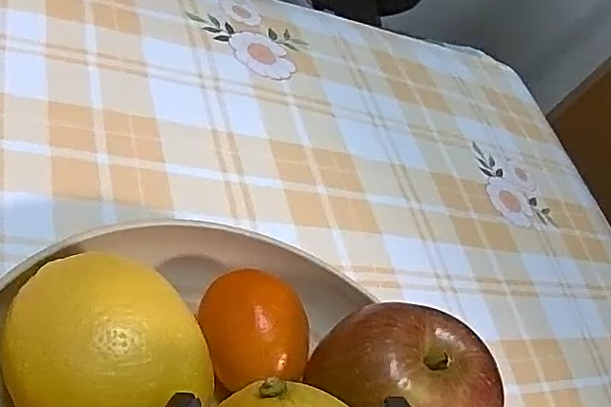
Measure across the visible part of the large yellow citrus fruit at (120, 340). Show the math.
Real size ≈ 5.1 cm
Edges: (4, 379), (194, 316)
Size in pixels = √((194 − 4)² + (379 − 316)²) = 200 px
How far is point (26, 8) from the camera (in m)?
0.29
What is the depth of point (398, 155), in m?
0.38
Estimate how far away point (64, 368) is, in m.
0.16
